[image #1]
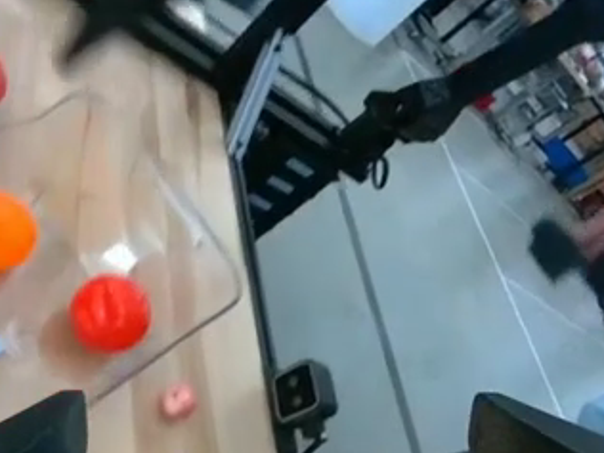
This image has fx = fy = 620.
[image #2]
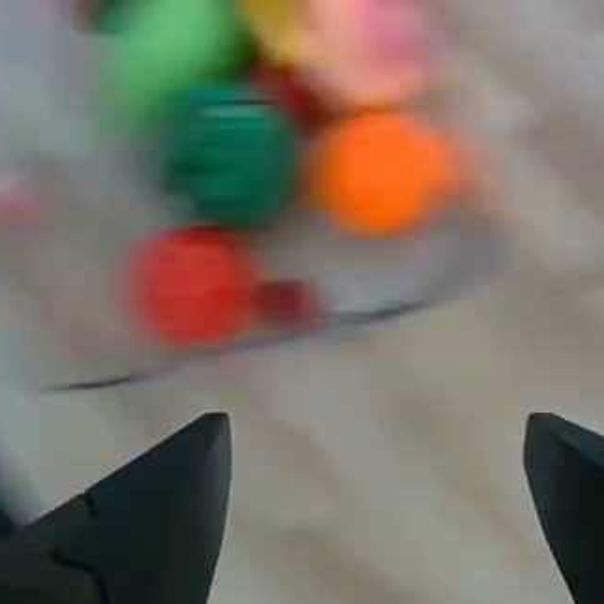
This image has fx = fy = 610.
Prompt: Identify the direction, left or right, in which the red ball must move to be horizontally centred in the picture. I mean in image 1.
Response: right

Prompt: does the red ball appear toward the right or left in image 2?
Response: left

